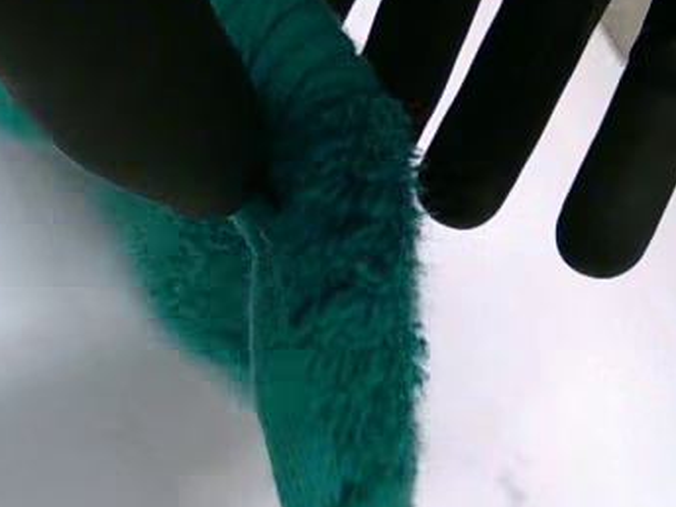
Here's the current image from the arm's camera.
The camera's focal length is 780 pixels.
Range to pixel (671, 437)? Roughly 49.1 cm.
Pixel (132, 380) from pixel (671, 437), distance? About 36.3 cm.
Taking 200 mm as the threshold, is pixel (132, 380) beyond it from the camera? Yes
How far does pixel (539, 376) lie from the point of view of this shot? Maybe 43.5 cm.
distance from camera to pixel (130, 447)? 27.5 cm.
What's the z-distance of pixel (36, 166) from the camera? 28.8 cm.
